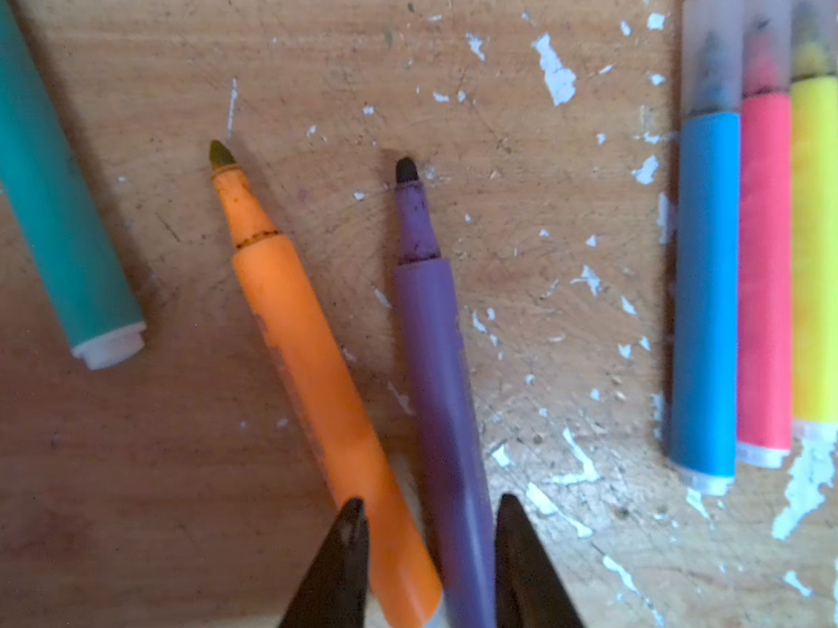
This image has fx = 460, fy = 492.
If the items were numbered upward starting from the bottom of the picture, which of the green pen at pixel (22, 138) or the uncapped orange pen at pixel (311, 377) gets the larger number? the green pen
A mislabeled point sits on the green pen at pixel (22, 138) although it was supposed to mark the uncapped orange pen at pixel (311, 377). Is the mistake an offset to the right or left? left
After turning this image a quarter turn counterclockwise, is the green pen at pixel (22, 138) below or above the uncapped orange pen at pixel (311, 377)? below
